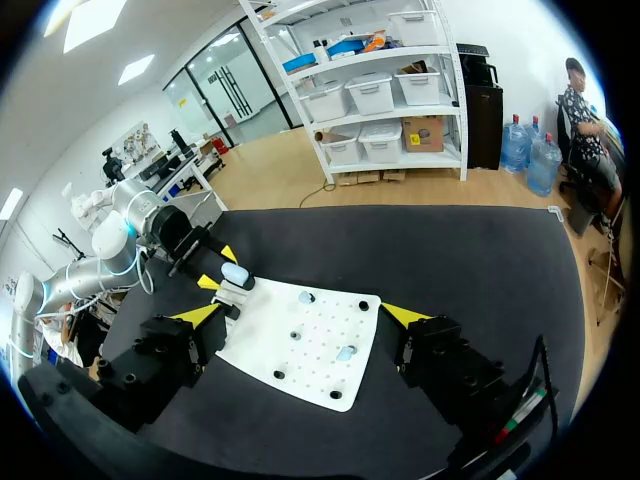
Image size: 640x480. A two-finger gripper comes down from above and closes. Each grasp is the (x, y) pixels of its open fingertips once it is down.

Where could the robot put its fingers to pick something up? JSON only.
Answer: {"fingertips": [[303, 308], [311, 288]]}

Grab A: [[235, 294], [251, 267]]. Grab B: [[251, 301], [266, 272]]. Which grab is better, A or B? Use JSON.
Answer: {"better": "A", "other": "slips"}

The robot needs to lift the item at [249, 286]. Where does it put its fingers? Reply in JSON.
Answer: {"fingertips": [[234, 291], [248, 268]]}

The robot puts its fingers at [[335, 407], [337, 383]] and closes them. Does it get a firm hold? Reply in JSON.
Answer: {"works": true}

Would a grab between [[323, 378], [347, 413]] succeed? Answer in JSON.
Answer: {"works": true}

